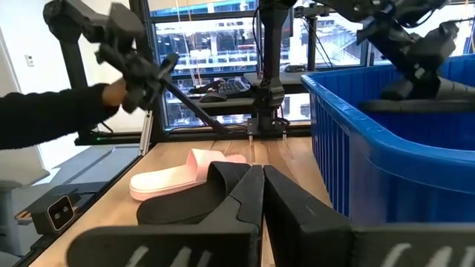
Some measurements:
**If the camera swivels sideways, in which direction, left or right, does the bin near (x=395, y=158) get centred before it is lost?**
Right

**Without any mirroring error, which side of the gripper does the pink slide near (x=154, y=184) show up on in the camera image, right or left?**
Left

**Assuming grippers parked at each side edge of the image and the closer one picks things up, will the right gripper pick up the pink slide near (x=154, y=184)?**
No

